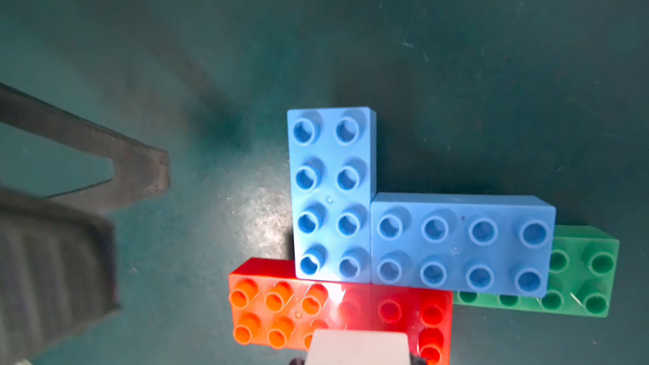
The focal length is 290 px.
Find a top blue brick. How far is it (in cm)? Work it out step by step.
Pixel: (475, 243)
Endpoints: (372, 235), (551, 247)
Size in pixels = √((551 − 372)² + (247 − 235)²) = 179 px
Real size ≈ 6.4 cm
Depth = focal length × real size / size in pixels = 290 × 6.4 / 179 = 10.4 cm
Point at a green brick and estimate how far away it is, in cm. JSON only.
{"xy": [583, 260], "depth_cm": 11.9}
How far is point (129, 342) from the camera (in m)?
0.209
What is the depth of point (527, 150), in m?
0.137
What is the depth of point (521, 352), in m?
0.156
